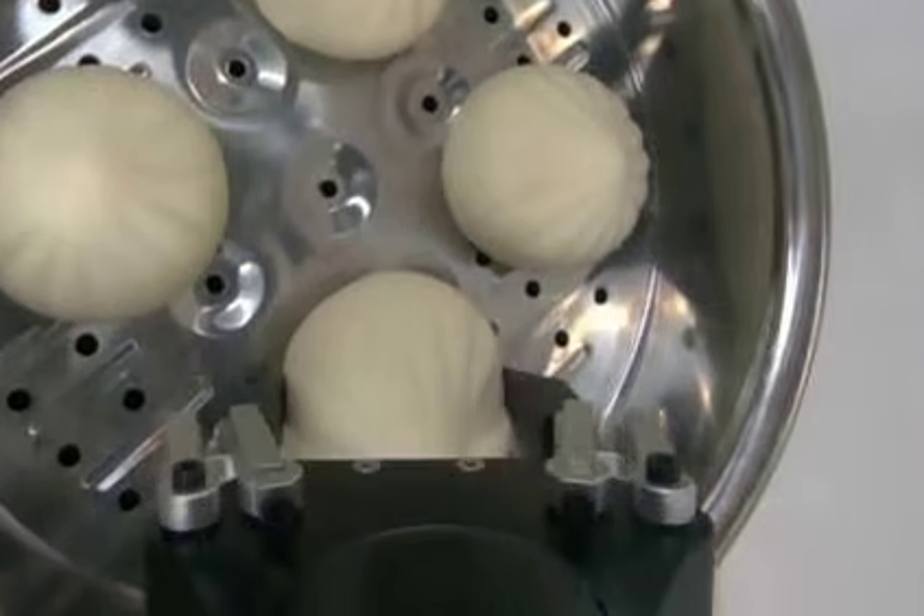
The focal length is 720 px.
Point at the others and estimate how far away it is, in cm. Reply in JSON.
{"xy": [92, 191], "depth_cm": 18.9}
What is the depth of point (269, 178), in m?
0.249
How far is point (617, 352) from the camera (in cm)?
28.0
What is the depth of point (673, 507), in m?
0.151
